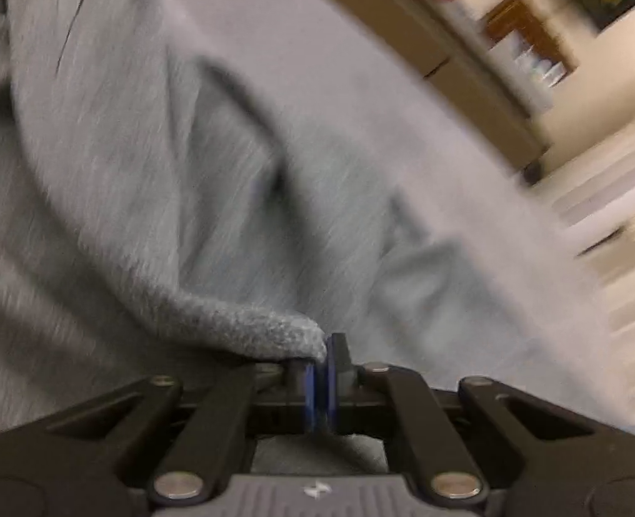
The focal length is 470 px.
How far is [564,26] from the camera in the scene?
1548 mm

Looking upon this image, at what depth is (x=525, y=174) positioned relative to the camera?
1.932 m

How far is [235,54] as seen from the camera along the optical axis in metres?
0.349

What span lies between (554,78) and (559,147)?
1.926 feet

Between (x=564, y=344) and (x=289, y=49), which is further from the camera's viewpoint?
(x=564, y=344)

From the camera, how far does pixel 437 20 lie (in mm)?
1322

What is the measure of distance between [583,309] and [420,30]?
1031 mm

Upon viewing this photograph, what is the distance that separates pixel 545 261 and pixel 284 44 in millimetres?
515

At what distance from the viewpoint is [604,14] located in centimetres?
139.1

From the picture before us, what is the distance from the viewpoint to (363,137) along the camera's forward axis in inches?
16.97

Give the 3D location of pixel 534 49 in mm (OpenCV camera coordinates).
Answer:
(882, -839, 1609)

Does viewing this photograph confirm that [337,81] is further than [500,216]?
No

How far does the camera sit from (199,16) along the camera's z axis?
0.338 metres

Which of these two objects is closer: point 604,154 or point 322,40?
point 322,40

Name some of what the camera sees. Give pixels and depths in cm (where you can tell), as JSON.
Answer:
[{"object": "pale grey table", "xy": [266, 22], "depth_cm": 40.9}, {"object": "grey sweatpants", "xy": [22, 164]}]

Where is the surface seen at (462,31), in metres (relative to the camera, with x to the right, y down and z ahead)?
(0.477, -0.740, 1.349)

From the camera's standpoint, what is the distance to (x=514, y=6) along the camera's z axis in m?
1.498

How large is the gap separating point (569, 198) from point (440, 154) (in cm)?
157.5
